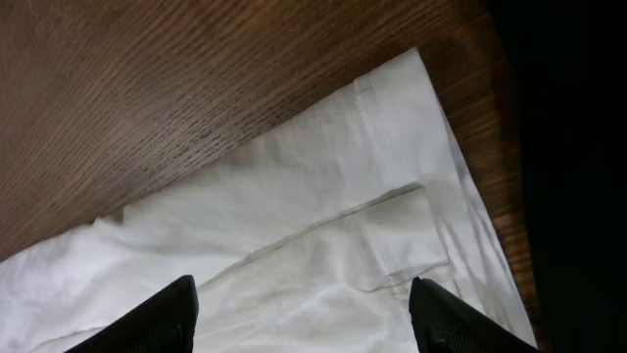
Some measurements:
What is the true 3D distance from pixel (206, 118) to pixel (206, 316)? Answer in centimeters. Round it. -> 12 cm
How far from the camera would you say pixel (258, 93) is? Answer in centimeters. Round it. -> 14 cm
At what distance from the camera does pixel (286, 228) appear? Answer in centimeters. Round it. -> 15 cm
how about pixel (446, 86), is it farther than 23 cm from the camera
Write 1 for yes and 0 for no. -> 0
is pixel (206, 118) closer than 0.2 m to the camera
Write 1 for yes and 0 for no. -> 1
